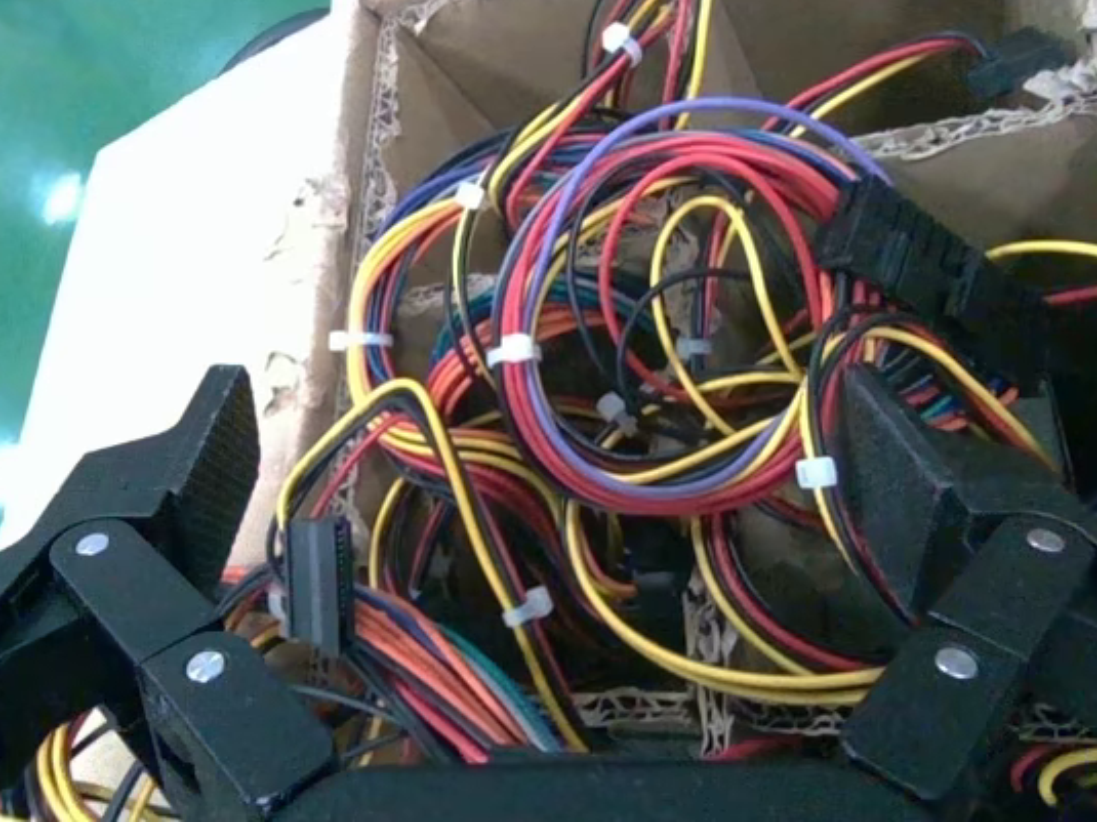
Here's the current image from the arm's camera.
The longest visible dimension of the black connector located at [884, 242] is 43 millimeters.
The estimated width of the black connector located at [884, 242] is 15 millimeters.
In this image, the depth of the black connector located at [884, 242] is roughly 147 millimeters.
